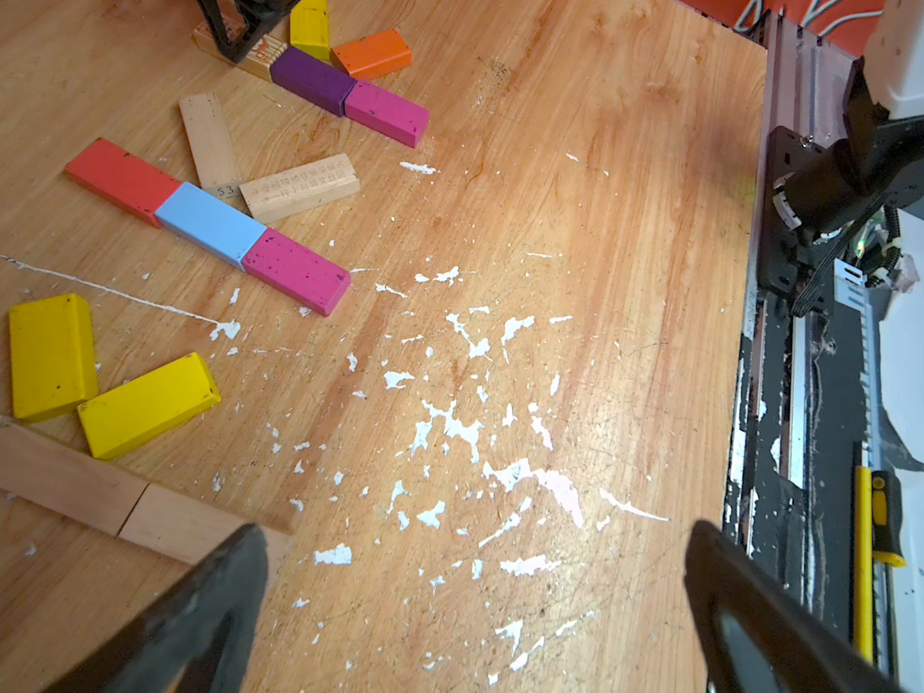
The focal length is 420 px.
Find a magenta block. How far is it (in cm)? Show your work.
Position in the image: (386, 112)
Edges: (348, 94), (424, 131)
Apparent size = sqrt((424 - 348)^2 + (131 - 94)^2) = 85 px
Physical size ≈ 6.4 cm
Depth = focal length * physical size / apparent size = 420 * 6.4 / 85 = 31.6 cm
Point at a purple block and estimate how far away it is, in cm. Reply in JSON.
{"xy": [312, 79], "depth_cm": 32.8}
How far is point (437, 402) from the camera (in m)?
0.272
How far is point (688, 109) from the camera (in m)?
0.440
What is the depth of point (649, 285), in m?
0.345
